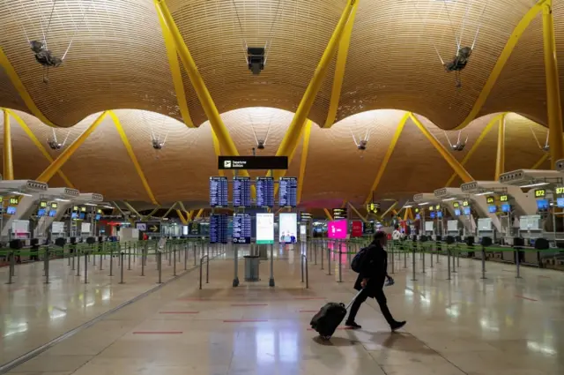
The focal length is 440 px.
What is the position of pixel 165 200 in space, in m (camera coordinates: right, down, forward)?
(-15.62, 1.77, 58.41)

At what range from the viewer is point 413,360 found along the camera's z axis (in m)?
5.32

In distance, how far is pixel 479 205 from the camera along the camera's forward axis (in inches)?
1163

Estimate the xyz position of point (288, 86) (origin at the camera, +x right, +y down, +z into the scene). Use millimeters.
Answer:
(387, -5876, 25531)

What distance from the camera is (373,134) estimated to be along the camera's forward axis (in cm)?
4278

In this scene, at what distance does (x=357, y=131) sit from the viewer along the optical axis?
4216 cm

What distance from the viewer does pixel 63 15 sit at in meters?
19.6

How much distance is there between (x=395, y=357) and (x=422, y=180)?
50.4 meters

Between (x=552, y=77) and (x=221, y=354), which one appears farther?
(x=552, y=77)

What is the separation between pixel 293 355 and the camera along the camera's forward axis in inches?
217

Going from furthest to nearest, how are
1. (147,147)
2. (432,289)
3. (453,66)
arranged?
(147,147), (453,66), (432,289)

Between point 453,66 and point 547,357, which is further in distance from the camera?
point 453,66

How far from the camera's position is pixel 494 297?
10.4 metres

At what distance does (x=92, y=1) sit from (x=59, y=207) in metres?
17.5

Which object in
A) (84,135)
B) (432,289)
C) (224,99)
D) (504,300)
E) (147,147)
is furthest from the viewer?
(147,147)

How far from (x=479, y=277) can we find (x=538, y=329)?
28.2 ft

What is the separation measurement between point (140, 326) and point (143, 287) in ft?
17.9

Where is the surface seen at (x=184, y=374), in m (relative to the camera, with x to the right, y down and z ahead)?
(-1.06, 2.03, 4.74)

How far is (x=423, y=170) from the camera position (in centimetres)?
5059

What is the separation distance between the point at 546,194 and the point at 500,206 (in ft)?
19.7

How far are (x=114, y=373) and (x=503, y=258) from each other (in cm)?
2256

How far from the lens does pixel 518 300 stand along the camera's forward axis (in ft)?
32.7

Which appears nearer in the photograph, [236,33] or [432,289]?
[432,289]
